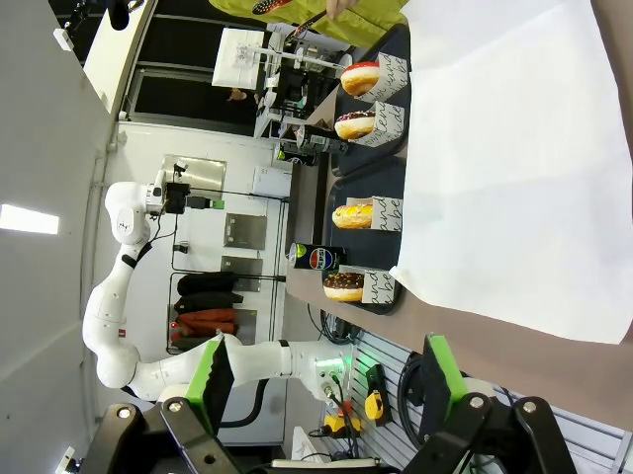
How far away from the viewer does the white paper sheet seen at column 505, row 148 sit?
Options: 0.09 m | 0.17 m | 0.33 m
0.33 m
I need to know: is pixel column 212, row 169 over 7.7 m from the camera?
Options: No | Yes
No
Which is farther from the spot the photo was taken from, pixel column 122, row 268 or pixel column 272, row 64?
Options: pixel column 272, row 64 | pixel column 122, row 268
pixel column 272, row 64
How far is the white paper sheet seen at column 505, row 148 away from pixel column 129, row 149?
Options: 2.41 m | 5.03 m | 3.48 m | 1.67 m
3.48 m
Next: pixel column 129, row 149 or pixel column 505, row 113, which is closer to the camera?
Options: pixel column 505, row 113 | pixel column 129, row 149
pixel column 505, row 113
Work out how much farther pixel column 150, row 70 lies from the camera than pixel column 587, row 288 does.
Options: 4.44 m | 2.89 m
2.89 m
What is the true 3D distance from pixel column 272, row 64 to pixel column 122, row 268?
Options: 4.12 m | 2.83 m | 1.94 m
1.94 m
